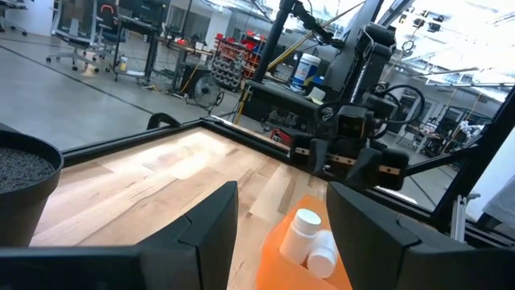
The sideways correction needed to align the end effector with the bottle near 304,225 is 0.043 m right.
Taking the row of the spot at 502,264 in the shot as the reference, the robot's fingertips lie above it.
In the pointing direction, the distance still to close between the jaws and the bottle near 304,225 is 0.167 m.
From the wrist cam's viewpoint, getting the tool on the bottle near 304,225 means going down.
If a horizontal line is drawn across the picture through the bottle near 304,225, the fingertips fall above it.
